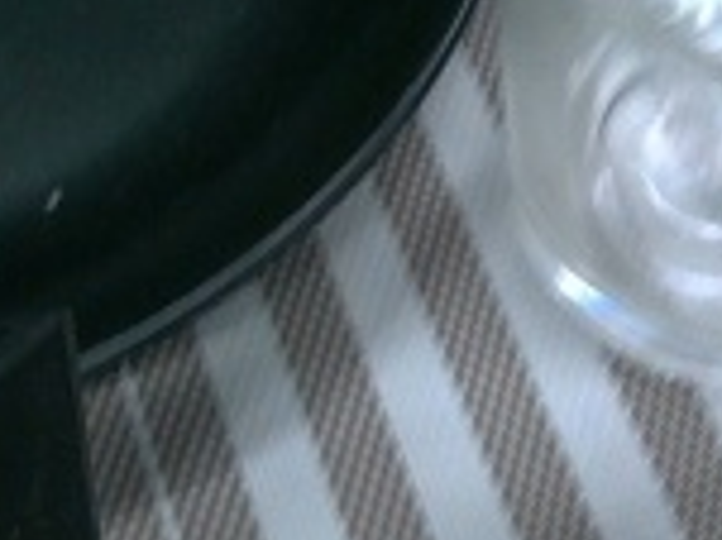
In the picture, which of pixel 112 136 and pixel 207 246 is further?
pixel 112 136

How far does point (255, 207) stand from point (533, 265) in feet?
0.148

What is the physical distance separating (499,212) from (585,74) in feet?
0.095

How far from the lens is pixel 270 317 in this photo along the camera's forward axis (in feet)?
0.535

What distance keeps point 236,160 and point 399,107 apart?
2.7 centimetres

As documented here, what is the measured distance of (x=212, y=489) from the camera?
0.154 meters

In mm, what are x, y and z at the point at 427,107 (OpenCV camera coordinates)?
(12, -27, 174)

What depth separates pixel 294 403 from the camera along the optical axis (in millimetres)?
157

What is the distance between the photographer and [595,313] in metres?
0.157

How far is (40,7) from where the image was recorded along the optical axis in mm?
180

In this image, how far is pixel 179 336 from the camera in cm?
16.3

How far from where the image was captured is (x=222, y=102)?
0.543 feet

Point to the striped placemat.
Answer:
(447,465)

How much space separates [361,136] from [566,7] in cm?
4.9

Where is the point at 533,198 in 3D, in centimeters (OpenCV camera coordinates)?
(2.8, -1.2, 16.6)

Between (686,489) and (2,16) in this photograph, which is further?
(2,16)

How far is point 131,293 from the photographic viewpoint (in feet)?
0.469
